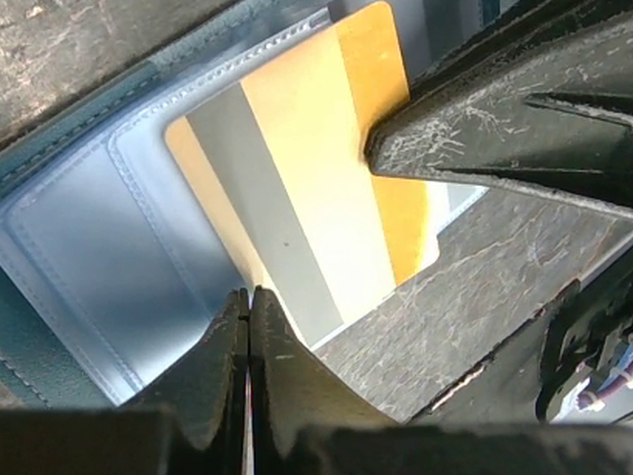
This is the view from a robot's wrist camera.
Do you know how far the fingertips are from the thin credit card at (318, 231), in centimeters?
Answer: ~2.5 cm
